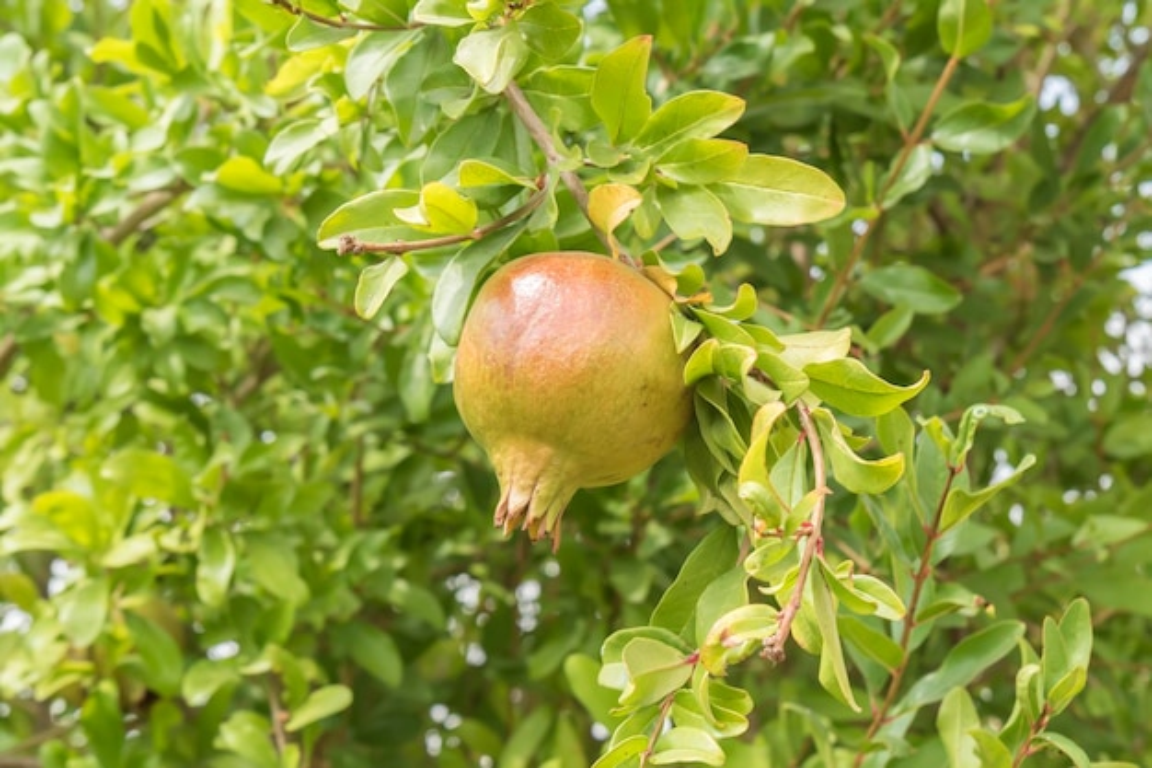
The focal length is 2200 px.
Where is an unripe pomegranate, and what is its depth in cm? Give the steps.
Pixel: (569, 382)
Opposite edges: (540, 536), (587, 256)
Apparent span = sqrt((587 - 540)**2 + (536 - 256)**2) = 284 px
Real span ~ 8.8 cm
Depth = focal length * real span / apparent span = 2200 * 8.8 / 284 = 68.2 cm
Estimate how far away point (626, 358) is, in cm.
67.4
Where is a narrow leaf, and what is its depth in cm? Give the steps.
Pixel: (779, 192)
Opposite edges: (711, 188), (843, 197)
Apparent span = sqrt((843 - 711)**2 + (197 - 188)**2) = 132 px
Real span ~ 4.4 cm
Depth = focal length * real span / apparent span = 2200 * 4.4 / 132 = 73.3 cm
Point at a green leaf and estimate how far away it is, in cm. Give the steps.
Pixel: (830, 643)
Opposite edges: (816, 570), (852, 709)
Apparent span = sqrt((852 - 816)**2 + (709 - 570)**2) = 144 px
Real span ~ 4.3 cm
Depth = focal length * real span / apparent span = 2200 * 4.3 / 144 = 65.7 cm
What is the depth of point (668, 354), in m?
0.689
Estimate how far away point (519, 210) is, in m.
0.741
